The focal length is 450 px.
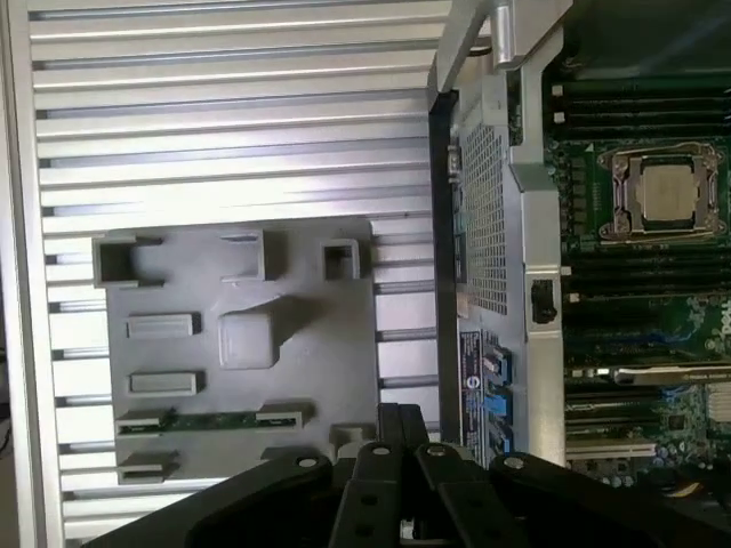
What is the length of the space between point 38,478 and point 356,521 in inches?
16.88

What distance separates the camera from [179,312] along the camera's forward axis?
0.362 metres

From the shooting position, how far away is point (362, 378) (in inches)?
14.53

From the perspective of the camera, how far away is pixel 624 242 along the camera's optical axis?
34.8cm

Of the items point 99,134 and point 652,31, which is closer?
point 652,31

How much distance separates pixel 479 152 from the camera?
27.3 cm

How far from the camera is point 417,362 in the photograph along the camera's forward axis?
375 mm

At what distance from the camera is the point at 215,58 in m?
0.371

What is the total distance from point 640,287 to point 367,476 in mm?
337

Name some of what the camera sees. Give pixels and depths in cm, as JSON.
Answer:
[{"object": "processor socket", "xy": [669, 192], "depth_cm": 34.5}]

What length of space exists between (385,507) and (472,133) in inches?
9.95

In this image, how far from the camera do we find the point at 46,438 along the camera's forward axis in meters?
0.373

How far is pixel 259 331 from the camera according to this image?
8.92 inches

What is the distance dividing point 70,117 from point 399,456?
408mm

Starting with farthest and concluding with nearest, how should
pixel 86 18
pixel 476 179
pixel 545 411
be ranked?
pixel 86 18 → pixel 476 179 → pixel 545 411

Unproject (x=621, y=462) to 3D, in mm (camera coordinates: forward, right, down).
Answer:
(353, 204, 146)

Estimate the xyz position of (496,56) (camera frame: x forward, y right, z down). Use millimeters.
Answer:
(212, 63, -106)

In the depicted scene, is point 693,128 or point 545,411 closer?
point 545,411
